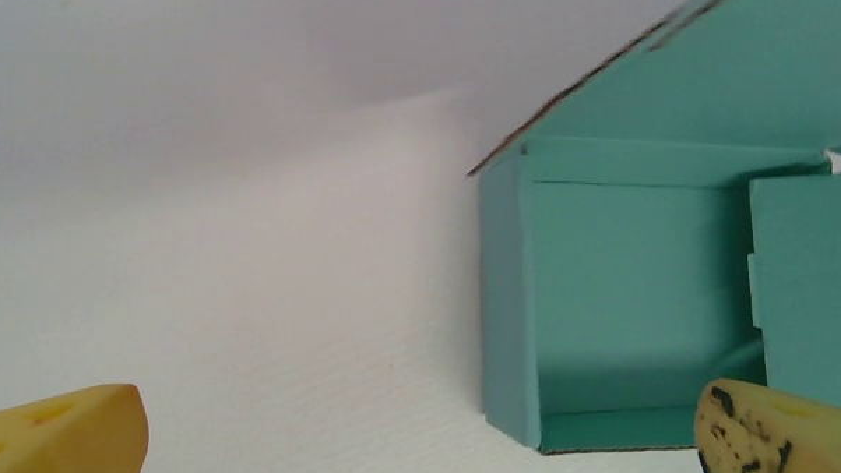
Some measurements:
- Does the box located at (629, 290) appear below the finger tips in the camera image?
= no
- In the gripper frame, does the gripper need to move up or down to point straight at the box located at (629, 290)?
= down
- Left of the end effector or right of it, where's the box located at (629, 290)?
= right
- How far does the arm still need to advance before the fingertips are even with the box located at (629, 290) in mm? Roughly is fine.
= 135
